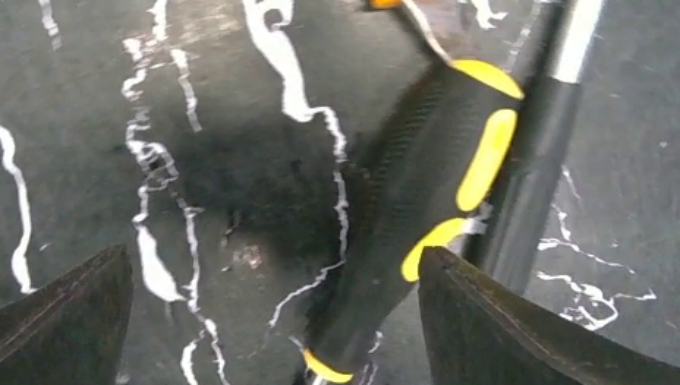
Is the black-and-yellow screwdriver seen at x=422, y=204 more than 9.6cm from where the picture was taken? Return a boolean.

True

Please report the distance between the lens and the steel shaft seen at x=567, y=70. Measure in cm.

About 18.3cm

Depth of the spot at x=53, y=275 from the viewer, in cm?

About 20.0cm

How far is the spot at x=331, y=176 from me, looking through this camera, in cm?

About 19.8cm

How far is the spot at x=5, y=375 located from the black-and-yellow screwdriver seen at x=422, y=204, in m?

About 0.118m

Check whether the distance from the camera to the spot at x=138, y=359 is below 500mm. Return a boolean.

True

